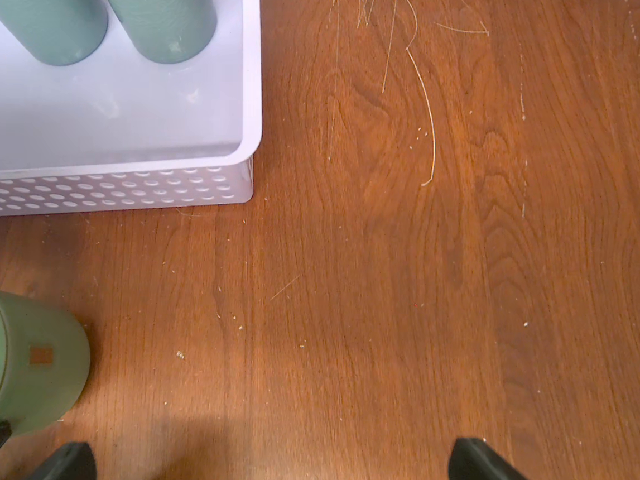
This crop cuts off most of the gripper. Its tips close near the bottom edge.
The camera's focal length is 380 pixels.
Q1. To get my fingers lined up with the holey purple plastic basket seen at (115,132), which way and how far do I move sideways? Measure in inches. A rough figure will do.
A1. Estimate: 5 in to the left.

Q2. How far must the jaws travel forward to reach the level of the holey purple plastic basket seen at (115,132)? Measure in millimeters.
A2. About 252 mm.

